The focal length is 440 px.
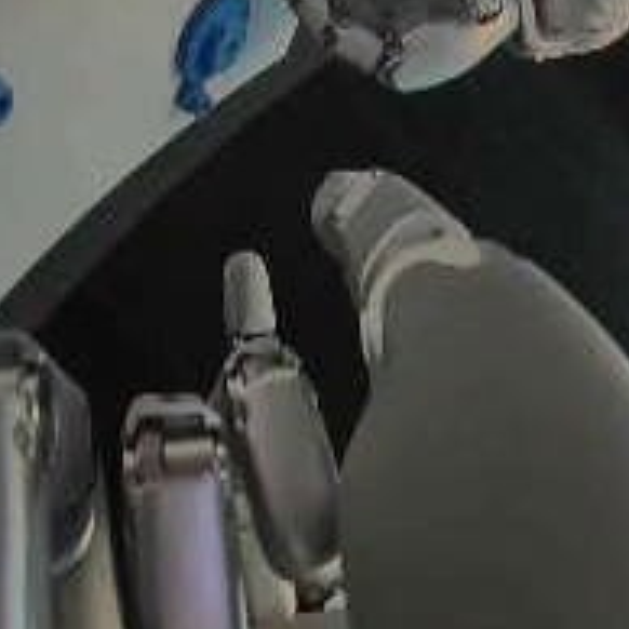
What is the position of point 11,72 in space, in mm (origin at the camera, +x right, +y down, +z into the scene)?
(-129, -82, 152)

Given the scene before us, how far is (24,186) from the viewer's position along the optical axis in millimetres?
205

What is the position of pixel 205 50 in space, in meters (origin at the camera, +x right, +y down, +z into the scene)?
(-0.075, -0.142, 0.273)

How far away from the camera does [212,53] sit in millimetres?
277

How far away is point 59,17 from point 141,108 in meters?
0.11

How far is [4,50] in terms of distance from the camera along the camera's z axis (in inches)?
5.55

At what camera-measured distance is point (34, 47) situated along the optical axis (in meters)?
0.15

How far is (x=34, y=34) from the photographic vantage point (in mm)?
150

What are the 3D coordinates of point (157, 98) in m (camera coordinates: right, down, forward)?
(-0.110, -0.119, 0.281)

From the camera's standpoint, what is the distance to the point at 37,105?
17.9 cm

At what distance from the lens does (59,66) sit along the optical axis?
17.8cm

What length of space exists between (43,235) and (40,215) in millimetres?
17

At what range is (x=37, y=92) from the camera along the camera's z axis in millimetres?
174

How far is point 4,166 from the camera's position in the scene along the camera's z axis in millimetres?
181
